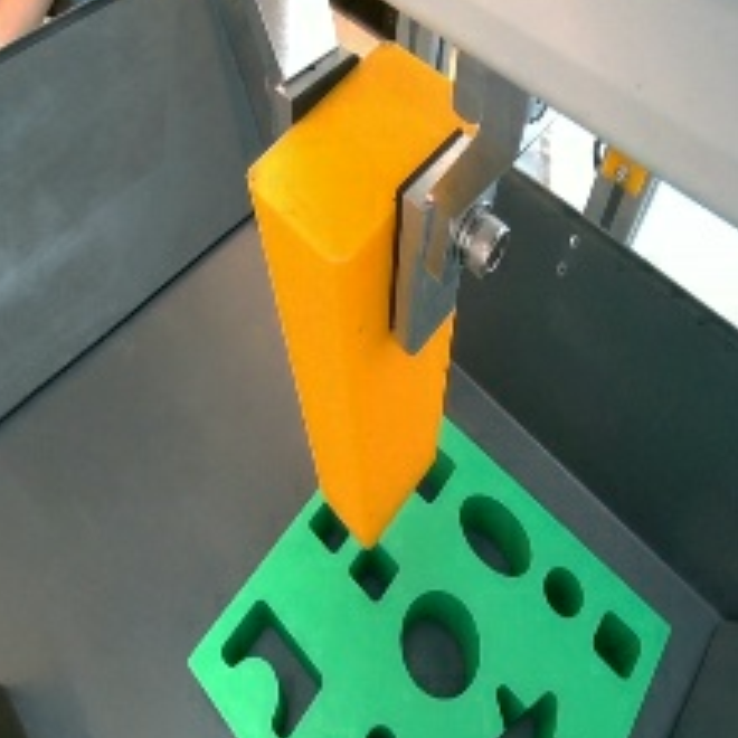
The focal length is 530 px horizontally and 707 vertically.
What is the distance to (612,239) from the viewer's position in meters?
0.38

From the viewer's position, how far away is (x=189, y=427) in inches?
18.46

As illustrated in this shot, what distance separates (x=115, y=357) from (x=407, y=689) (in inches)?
14.13

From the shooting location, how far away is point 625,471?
0.43 metres

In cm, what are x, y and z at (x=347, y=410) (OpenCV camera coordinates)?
(-0.7, 0.9, 15.5)

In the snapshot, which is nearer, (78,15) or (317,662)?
(317,662)

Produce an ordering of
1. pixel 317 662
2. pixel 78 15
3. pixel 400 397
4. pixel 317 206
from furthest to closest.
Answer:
pixel 78 15 > pixel 317 662 > pixel 400 397 > pixel 317 206

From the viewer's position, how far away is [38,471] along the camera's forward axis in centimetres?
44.3

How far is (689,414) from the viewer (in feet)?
1.24

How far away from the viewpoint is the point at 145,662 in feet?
1.24

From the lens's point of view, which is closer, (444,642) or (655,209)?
(444,642)

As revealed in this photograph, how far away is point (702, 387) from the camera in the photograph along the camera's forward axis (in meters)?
0.36

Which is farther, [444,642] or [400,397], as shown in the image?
[444,642]

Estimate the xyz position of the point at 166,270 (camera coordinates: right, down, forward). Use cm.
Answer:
(-21.3, -7.8, 53.8)

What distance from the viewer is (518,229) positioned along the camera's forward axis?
42.9cm

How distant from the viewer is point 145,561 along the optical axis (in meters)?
0.41

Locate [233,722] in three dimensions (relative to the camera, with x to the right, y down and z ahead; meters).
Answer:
(-0.086, 0.167, 0.321)

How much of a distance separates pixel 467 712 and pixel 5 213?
494 millimetres

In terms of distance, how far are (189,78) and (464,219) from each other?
20.68 inches

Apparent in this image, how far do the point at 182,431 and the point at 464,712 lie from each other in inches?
11.57

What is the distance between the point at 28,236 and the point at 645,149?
535 millimetres

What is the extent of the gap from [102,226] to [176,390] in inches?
5.80

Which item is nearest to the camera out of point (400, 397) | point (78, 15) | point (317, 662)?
point (400, 397)
